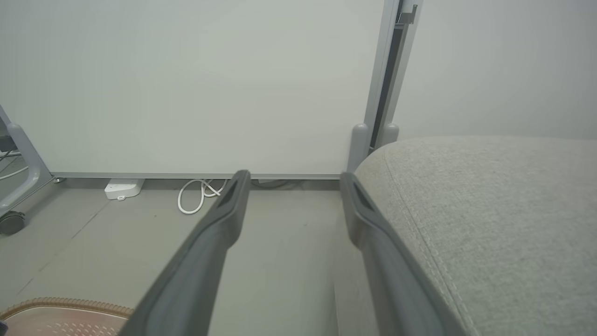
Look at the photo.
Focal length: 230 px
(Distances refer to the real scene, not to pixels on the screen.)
Estimate the distance that separates the spot at pixel (511, 197) and the spot at pixel (195, 137). Around 63.3cm, point to point.
Please verify whether the lens is less than 100cm from the spot at pixel (268, 299). Yes or no? Yes.
Tell me whether the spot at pixel (511, 197) is closer to the camera than the spot at pixel (195, 137). Yes or no? Yes.
Quick one: depth of the spot at pixel (105, 106)? The spot at pixel (105, 106) sits about 56.5cm away.
Not the pixel distance, the real one: how far is the spot at pixel (449, 281) from the spot at pixel (268, 299)? approx 40.0cm
Which one's nearer, the spot at pixel (449, 281) or the spot at pixel (203, 161)? That would be the spot at pixel (449, 281).
Estimate how far from the lens the spot at pixel (166, 249) is. Depth: 55.2cm.
